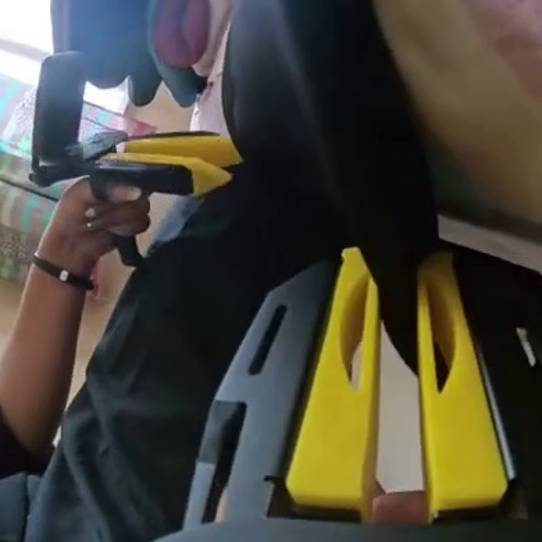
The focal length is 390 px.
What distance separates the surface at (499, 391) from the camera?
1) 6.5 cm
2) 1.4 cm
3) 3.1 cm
1) 6.5 cm
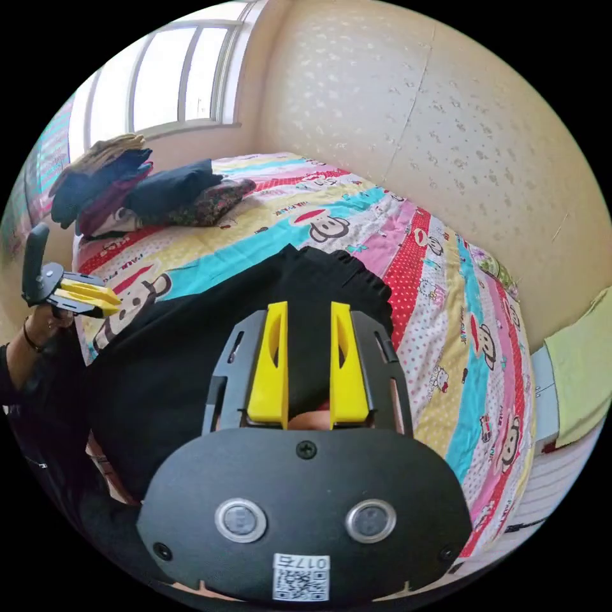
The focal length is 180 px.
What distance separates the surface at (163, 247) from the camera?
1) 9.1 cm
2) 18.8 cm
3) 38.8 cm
3) 38.8 cm
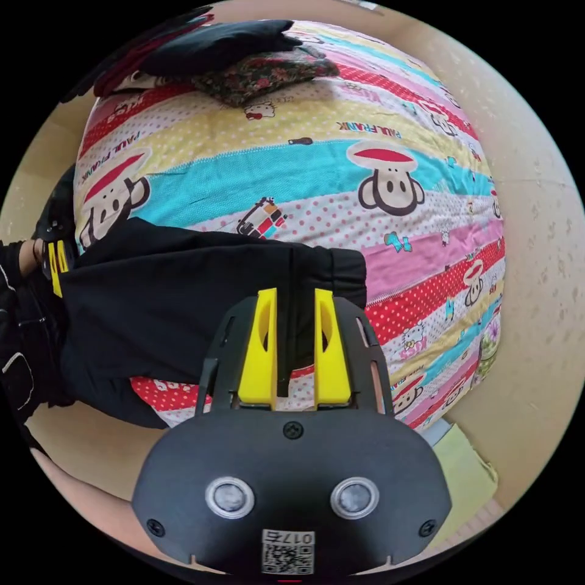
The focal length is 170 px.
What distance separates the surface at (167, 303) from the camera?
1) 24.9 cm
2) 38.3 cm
1) 24.9 cm
